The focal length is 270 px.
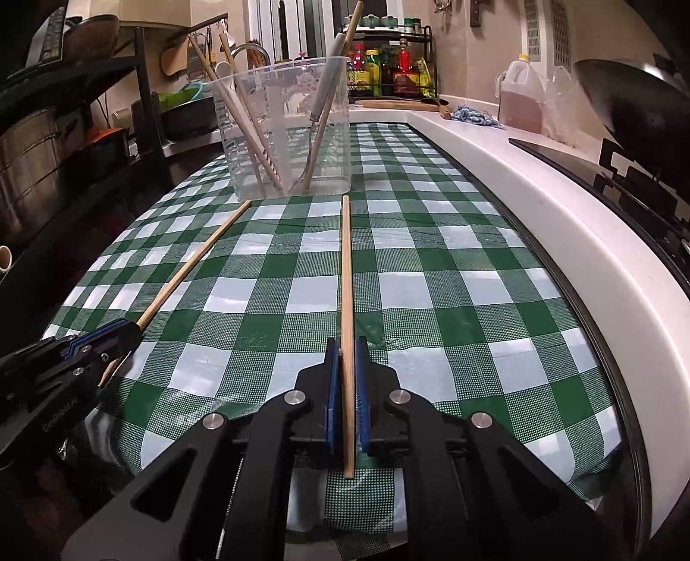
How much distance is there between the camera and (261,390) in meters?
0.12

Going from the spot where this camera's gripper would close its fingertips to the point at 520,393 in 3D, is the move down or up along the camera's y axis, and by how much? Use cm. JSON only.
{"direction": "down", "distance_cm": 1.8}

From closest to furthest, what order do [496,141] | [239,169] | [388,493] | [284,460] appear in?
[284,460] < [388,493] < [239,169] < [496,141]

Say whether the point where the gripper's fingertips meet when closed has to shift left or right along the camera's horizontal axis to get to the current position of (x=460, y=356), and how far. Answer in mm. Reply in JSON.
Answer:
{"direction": "right", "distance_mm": 58}

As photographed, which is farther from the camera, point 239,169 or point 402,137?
point 402,137

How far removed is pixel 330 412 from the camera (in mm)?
76

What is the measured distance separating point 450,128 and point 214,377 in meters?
0.45

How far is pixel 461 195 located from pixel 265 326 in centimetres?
25.0

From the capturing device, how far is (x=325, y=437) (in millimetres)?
67

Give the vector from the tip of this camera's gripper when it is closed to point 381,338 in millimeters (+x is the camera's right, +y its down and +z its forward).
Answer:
(18, -7, 8)

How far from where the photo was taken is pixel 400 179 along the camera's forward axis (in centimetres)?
31.1

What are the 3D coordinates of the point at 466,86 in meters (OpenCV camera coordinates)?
(0.398, -0.640, 0.618)

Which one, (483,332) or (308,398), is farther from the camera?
(483,332)

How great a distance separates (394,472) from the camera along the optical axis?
0.08 m

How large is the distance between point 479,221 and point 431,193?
2.91 inches

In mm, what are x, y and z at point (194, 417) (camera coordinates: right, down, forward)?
(-73, 65, 101)

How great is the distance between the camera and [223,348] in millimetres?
135

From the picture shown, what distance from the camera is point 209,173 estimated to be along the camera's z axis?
42.6 centimetres

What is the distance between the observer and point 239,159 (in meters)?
0.26

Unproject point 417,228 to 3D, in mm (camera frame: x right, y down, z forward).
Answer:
(62, -46, 217)

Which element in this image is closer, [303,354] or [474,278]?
[303,354]

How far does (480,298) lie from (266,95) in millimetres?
266

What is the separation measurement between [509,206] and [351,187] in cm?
17.4

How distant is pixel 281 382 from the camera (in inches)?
4.74

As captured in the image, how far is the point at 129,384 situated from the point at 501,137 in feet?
1.83

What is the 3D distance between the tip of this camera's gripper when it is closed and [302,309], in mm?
43

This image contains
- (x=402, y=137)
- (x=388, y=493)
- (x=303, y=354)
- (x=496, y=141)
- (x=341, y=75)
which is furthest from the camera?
(x=402, y=137)
